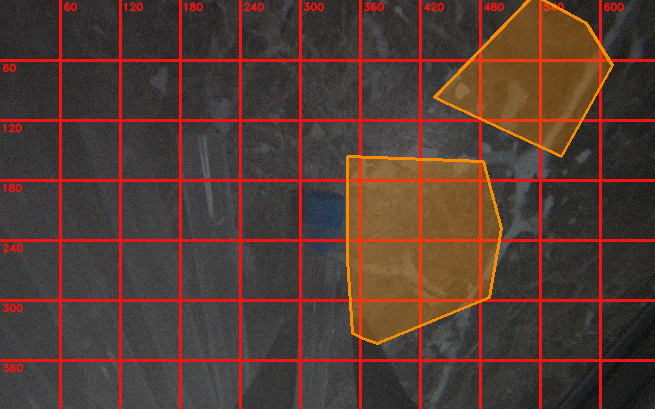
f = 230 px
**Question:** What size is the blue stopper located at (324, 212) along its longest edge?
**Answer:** 2.4 cm

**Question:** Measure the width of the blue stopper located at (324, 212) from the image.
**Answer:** 1.5 cm

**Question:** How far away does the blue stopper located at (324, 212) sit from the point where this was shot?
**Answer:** 8.6 cm

